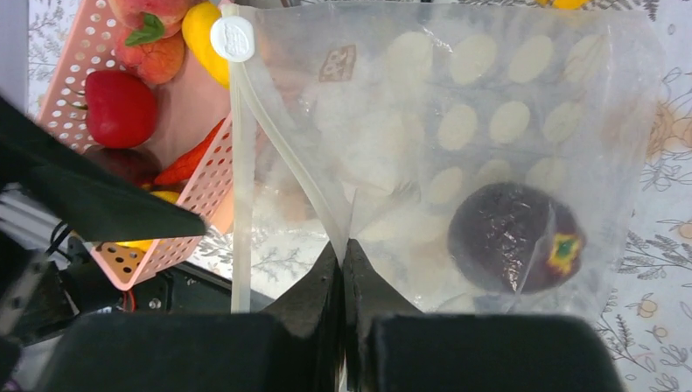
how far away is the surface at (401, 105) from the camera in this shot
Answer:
31.9 centimeters
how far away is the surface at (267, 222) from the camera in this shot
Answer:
39.8 centimeters
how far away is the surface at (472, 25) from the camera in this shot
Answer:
29.3 centimeters
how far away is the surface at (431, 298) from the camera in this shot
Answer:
33.0 centimeters
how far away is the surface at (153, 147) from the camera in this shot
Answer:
45.4 centimeters
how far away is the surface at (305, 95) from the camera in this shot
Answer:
33.1 centimeters
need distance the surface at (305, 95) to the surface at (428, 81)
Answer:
10.4 centimeters
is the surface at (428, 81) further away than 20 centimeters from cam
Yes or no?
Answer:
yes
